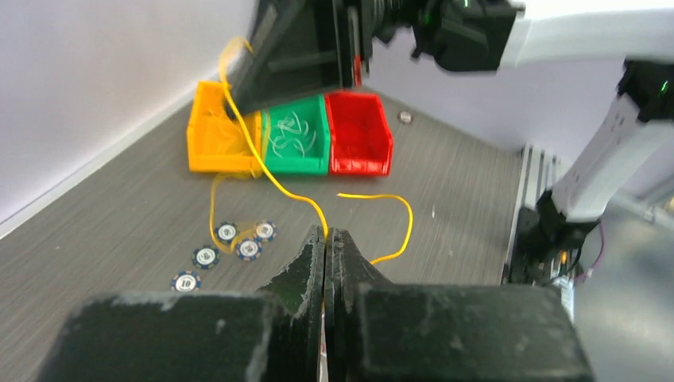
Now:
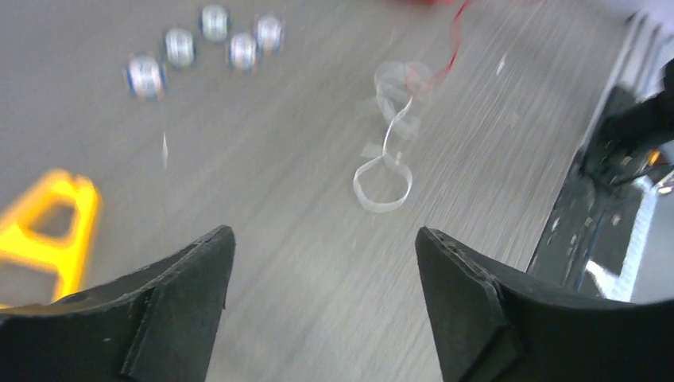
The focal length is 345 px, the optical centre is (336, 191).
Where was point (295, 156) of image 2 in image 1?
hidden
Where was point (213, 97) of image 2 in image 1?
[234, 292]
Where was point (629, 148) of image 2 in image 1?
[540, 258]
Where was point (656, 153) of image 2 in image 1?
[566, 251]
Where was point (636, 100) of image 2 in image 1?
[538, 215]
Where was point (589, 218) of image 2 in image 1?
hidden
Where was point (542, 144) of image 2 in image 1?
[476, 267]
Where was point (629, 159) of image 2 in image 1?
[543, 264]
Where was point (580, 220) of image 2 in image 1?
hidden
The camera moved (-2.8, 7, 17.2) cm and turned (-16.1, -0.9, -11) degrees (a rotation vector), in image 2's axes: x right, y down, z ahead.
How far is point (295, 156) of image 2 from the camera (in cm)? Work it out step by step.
In image 1: hidden, so can't triangulate
Depth by eye ≈ 35.4 cm
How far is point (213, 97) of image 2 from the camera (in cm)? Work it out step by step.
In image 1: (234, 292)
Lens distortion: small
Corrected for the turn = (234, 292) rotated by (16.1, 0.9, 11) degrees = (235, 173)
Parallax in y = 173 - 97 = 76 px
Pixels from centre = 173 - 191 = -18 px
Depth = (focal length · move down - pixels from centre · move ahead) / parallax = (345 · 7 - (-18) · 17.2) / 76 = (2415 - (-309.6)) / 76 = 2724.6 / 76 = 35.9 cm
